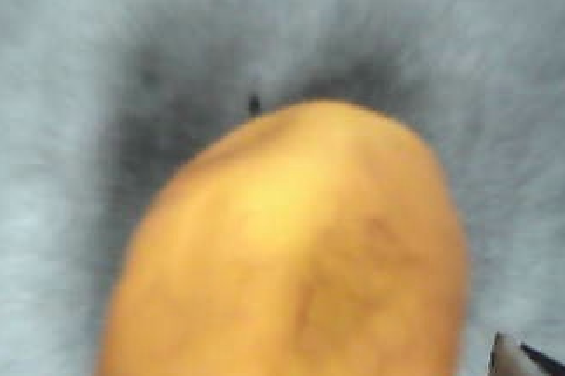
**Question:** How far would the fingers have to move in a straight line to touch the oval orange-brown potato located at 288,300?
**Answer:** approx. 30 millimeters

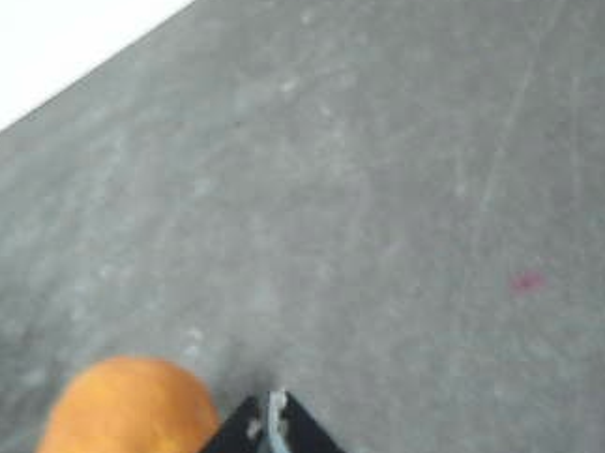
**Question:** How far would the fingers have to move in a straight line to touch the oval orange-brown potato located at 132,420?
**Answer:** approx. 156 millimeters

